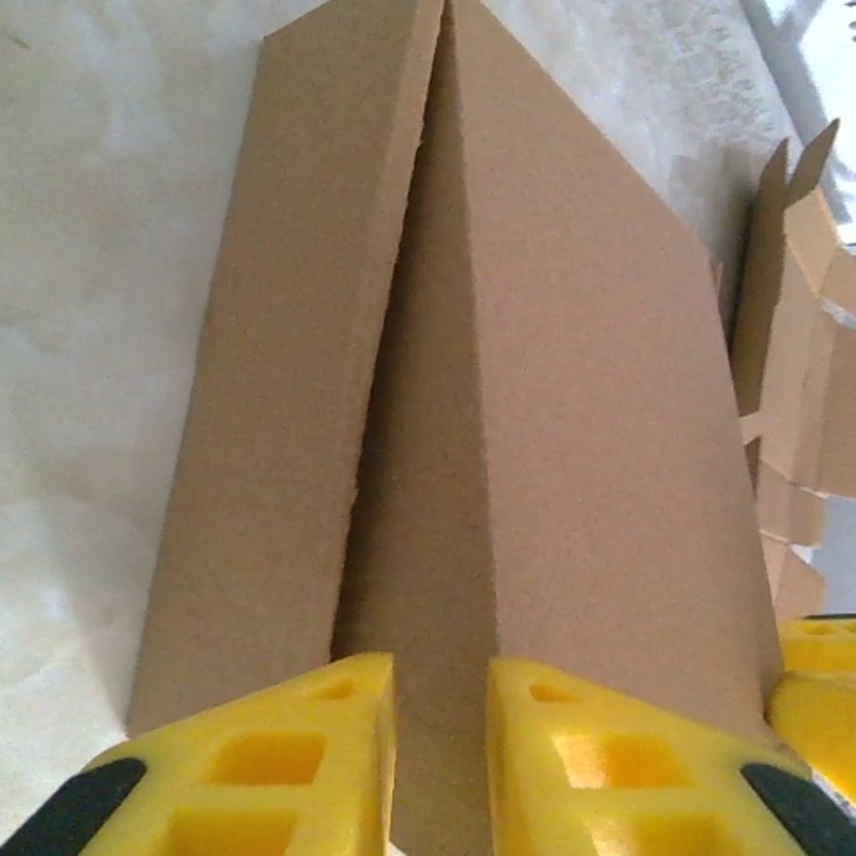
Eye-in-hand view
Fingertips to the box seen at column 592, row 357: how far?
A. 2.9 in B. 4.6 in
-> A.
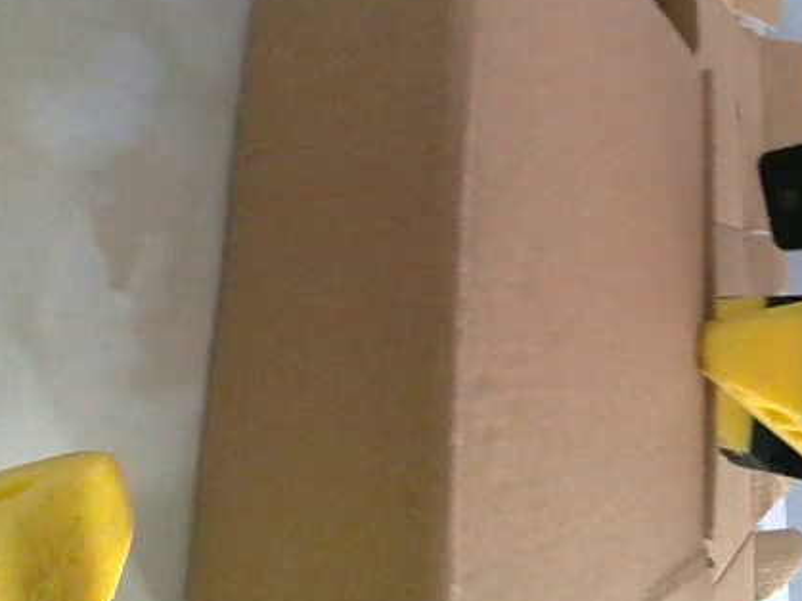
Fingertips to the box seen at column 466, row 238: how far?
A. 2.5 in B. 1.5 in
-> B.
